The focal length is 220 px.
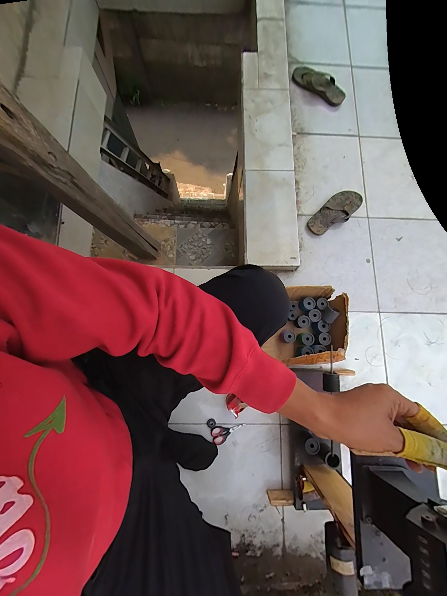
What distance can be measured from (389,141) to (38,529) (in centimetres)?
153.3

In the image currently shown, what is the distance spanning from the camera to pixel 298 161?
950 millimetres

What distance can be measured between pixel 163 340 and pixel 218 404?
56.0 centimetres

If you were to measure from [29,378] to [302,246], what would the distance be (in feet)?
2.904

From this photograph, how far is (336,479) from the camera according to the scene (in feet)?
1.967

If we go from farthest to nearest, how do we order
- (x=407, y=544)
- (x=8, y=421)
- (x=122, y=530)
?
(x=122, y=530) > (x=407, y=544) > (x=8, y=421)

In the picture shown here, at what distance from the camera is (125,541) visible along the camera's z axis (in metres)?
0.368

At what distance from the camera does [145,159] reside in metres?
2.073

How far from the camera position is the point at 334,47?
1.160 m

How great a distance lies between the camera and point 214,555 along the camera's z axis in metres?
0.446

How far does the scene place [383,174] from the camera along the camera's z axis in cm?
96.8

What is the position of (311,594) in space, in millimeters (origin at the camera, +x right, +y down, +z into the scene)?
(263, 889, 649)

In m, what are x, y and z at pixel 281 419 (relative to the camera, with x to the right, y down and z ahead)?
(0.204, 0.428, 0.761)

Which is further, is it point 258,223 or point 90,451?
point 258,223

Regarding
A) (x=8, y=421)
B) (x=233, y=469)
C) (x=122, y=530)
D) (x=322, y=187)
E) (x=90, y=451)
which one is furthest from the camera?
(x=322, y=187)

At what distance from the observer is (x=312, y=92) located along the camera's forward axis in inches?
39.62

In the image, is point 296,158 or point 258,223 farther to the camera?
point 296,158

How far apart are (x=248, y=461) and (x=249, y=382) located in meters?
0.641

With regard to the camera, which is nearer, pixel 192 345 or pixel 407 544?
pixel 192 345

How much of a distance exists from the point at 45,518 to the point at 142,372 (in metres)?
0.209

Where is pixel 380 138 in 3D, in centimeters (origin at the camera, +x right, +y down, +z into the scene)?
(72.7, -73.9, 100.3)

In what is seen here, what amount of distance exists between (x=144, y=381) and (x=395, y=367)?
89.6cm

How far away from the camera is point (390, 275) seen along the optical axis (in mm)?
868
